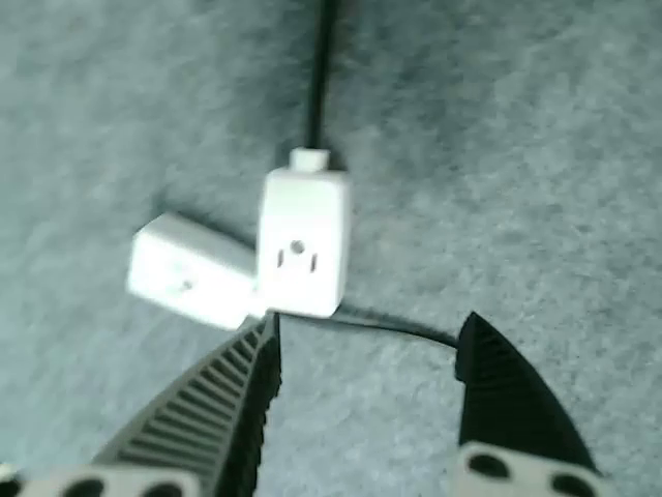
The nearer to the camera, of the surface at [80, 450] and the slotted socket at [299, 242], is the slotted socket at [299, 242].
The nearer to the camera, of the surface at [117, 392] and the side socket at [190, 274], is the side socket at [190, 274].
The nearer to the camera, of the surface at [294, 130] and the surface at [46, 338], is the surface at [294, 130].
